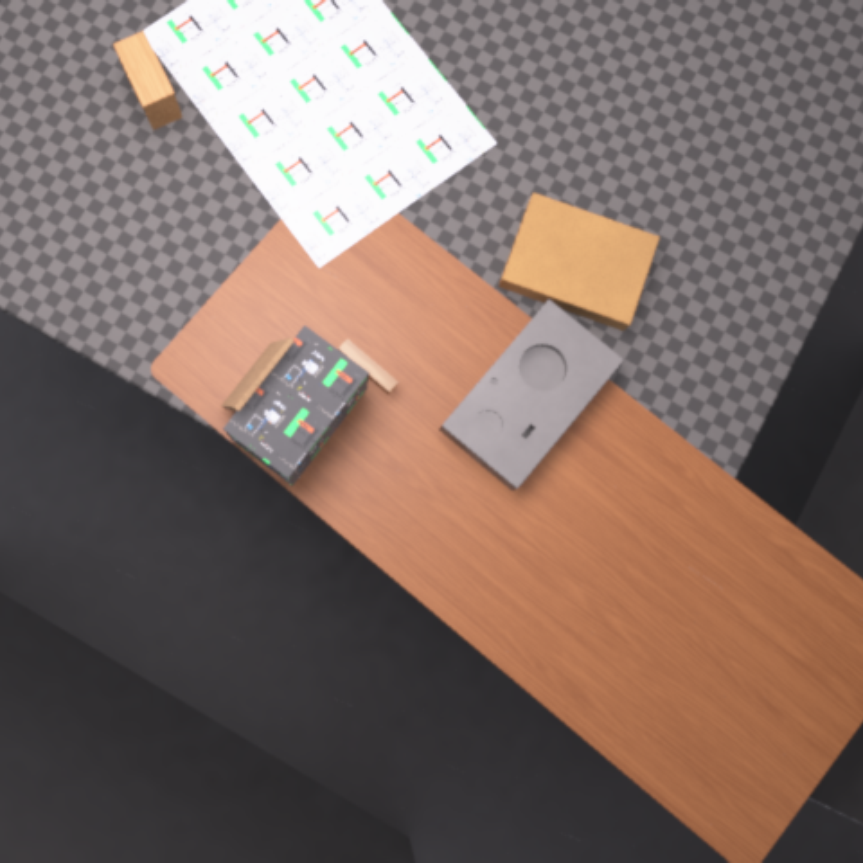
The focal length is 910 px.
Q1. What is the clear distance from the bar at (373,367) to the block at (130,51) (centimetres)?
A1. 27.4 cm

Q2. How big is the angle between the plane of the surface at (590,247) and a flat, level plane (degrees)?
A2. 0 deg

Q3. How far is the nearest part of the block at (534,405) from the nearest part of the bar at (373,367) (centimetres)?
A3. 5.5 cm

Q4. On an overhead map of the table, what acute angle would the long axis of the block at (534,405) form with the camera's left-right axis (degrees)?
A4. 50 deg

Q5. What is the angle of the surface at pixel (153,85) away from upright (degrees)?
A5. 90 deg

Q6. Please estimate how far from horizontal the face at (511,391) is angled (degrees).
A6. 0 deg

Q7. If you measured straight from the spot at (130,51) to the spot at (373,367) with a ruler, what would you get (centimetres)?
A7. 36.9 cm

